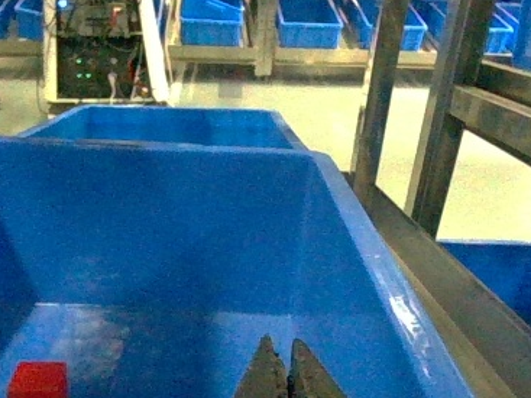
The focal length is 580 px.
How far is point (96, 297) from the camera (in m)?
0.59
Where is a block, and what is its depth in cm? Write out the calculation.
Location: (38, 388)
Endpoints: (7, 397), (67, 397)
Span in the image = 67 - 7 = 60 px
Physical span ≈ 4.0 cm
Distance = focal length · physical span / span in the image = 580 · 4.0 / 60 = 38.7 cm
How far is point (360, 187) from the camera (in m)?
1.00
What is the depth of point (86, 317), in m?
0.57
